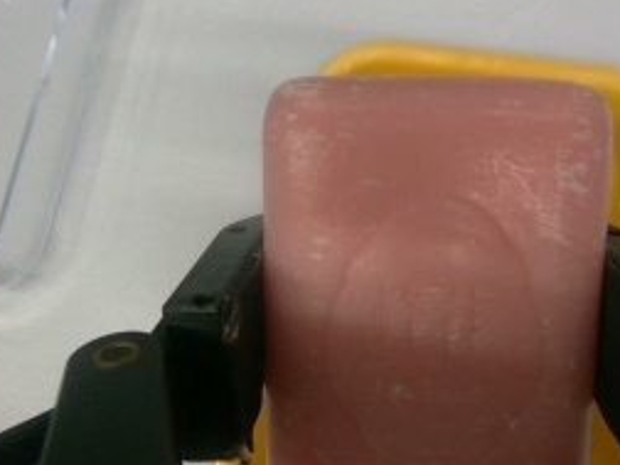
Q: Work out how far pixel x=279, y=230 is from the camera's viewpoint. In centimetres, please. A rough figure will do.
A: Roughly 8 centimetres.
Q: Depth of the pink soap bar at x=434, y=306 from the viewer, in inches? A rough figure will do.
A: Looks like 3 inches.
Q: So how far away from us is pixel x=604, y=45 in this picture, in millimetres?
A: Roughly 160 millimetres.
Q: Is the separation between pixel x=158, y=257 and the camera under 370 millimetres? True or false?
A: True
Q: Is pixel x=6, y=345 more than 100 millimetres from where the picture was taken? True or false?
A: True
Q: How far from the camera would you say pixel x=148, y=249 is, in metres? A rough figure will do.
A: It's roughly 0.18 metres from the lens.
